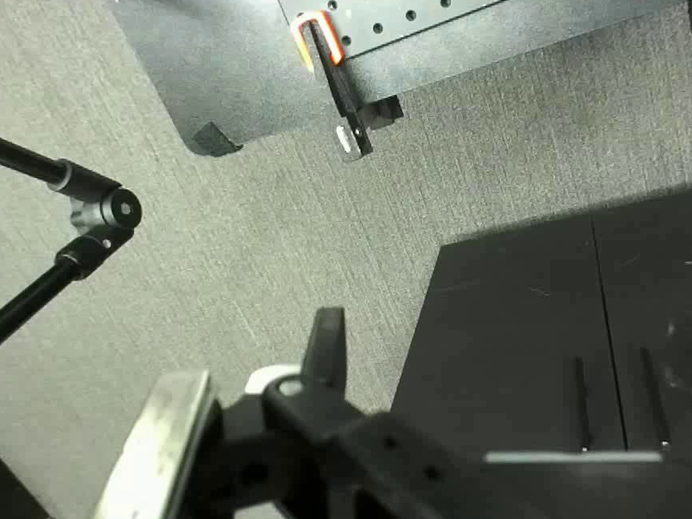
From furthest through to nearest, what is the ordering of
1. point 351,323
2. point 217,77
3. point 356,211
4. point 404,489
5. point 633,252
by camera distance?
point 351,323 → point 356,211 → point 633,252 → point 217,77 → point 404,489

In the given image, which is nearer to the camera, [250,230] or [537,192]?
[537,192]

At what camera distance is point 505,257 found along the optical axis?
3.859 feet

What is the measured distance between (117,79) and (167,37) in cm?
82.5

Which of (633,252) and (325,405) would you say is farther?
(633,252)

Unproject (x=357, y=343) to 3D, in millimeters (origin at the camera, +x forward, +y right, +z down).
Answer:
(1643, 34, 236)

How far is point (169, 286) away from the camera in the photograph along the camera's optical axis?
1743 mm

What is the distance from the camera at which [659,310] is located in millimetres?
820

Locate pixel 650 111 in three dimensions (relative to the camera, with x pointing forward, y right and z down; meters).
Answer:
(1.121, 0.606, -0.295)

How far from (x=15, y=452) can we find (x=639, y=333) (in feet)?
7.97

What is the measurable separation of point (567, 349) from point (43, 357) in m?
1.82

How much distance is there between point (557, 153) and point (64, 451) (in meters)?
2.08

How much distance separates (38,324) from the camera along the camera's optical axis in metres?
1.99

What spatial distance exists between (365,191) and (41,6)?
0.85 metres

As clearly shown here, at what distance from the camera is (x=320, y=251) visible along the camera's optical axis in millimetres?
1534

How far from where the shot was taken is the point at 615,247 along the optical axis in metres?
1.03

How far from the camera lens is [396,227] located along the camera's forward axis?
1.43 metres

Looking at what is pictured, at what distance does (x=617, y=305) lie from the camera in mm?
874

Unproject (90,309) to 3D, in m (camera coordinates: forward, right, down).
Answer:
(1.889, -0.776, 0.154)

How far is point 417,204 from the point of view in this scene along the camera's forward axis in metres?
1.39

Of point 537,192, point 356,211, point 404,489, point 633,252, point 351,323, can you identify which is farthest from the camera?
point 351,323

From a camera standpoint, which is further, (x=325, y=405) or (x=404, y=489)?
(x=325, y=405)

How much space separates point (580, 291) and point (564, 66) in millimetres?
478
